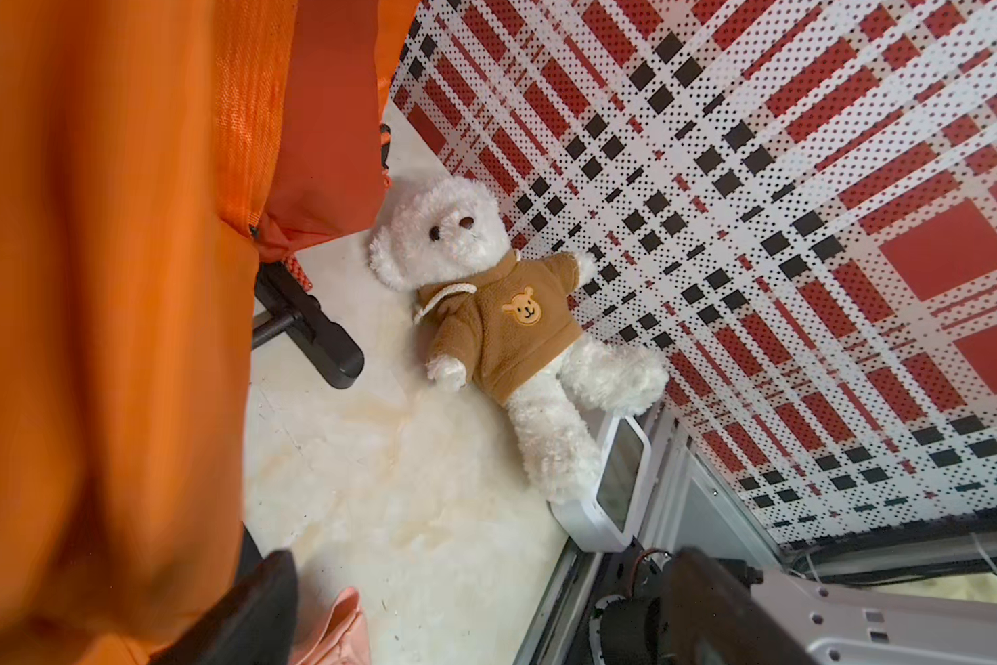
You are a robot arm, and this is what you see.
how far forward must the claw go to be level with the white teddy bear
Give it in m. 0.299 metres
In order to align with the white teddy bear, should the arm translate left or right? right
